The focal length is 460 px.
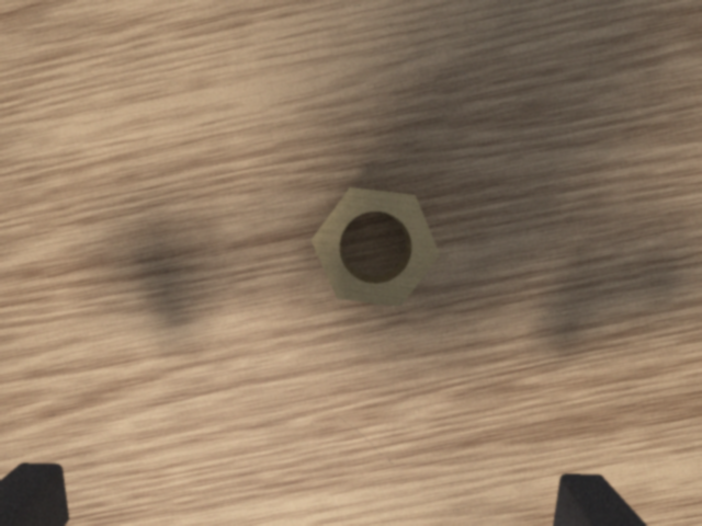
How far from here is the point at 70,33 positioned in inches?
5.65

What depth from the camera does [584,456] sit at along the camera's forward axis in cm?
15.4

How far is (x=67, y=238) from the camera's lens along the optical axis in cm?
15.0

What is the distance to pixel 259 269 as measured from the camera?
150 mm

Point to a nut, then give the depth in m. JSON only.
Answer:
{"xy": [397, 277], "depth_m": 0.132}

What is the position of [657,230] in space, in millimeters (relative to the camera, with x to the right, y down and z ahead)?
(97, -10, 146)

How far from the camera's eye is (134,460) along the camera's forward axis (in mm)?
158

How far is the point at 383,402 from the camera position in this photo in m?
0.154

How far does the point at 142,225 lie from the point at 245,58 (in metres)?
0.062

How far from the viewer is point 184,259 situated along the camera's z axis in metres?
0.150

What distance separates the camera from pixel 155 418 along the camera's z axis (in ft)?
0.511

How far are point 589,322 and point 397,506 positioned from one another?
89 millimetres

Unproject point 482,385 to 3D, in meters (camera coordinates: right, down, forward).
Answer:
(0.043, 0.040, 0.153)

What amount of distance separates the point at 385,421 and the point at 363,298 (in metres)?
0.048

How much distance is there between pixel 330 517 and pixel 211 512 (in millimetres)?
41
